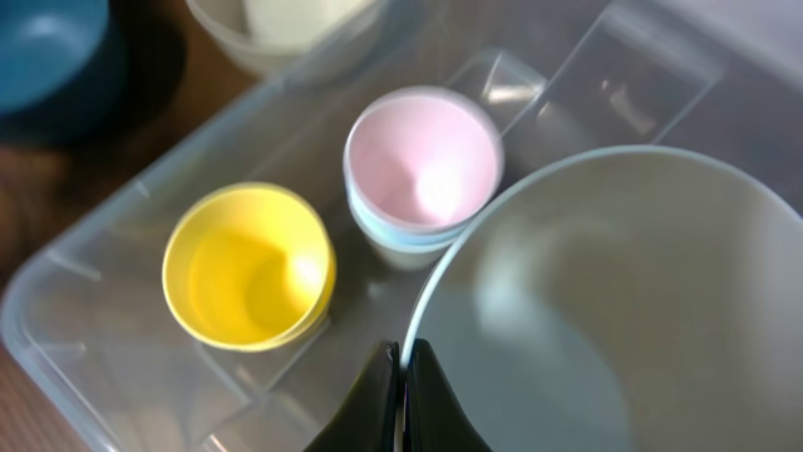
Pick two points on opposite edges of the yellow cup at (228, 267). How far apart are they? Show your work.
Physical span ≈ 7.7 cm
Opposite edges: (163, 267), (334, 267)
Apparent span = 334 − 163 = 171 px
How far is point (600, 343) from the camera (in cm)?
14.6
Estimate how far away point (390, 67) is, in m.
0.27
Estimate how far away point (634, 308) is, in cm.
14.4
